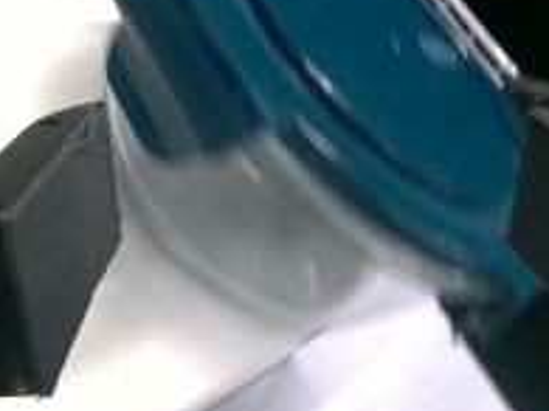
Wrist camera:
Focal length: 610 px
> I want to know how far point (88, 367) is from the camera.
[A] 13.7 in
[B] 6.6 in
A
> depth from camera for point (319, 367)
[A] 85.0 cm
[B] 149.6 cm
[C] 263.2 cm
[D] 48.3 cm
D
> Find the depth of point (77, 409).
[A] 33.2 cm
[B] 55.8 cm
A
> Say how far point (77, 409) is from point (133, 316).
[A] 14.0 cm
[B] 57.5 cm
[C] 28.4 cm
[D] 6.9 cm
D
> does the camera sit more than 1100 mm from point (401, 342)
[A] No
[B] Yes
A
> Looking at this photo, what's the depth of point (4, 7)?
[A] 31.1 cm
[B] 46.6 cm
B
